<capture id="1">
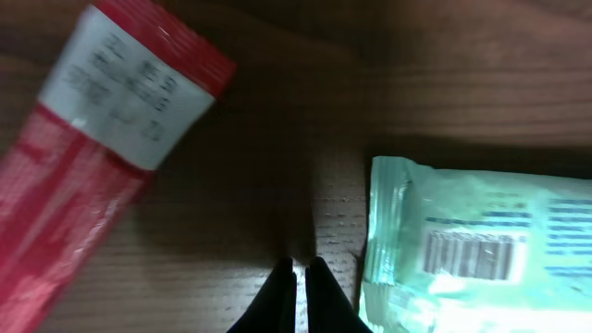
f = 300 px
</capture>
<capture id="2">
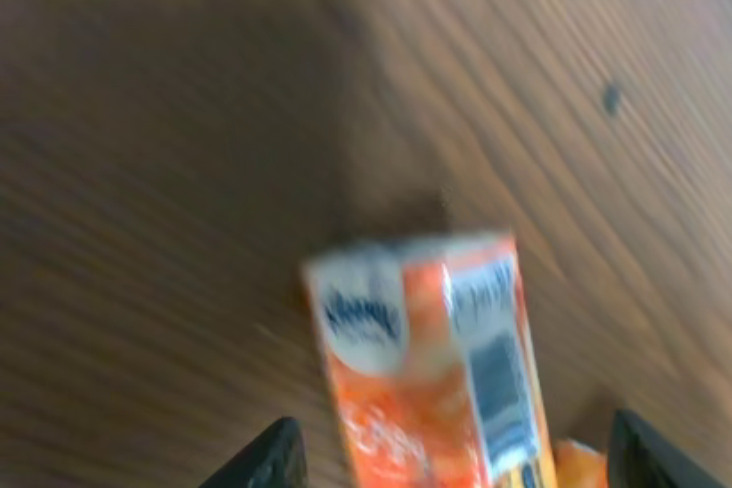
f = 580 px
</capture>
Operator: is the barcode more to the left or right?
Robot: right
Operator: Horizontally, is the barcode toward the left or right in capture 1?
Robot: right
